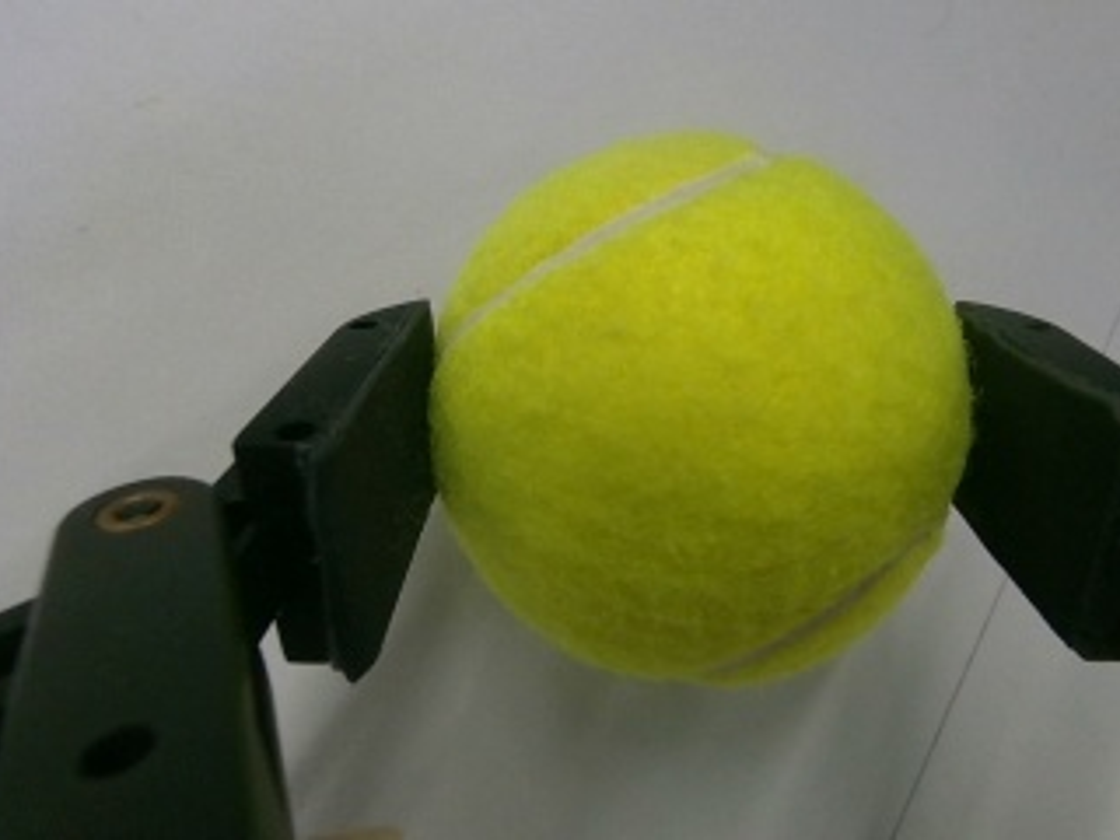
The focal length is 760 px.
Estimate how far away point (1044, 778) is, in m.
0.12
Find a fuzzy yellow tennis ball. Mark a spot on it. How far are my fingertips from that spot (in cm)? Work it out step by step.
Where the fingertips would meet: pixel (673, 387), depth ≈ 10.8 cm
Fuzzy yellow tennis ball: pixel (698, 414), depth ≈ 7.4 cm
Forward = object depth - fingertip depth = 7.4 - 10.8 = -3.4 cm
Right of the fingertips ≈ 0.1 cm
Down from the fingertips ≈ 0.4 cm
Total distance = √(forward² + right² + down²) = √((-3.4)² + 0.1² + 0.4²) = 3.4 cm
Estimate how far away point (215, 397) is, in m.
0.12
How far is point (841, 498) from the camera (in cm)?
7.7
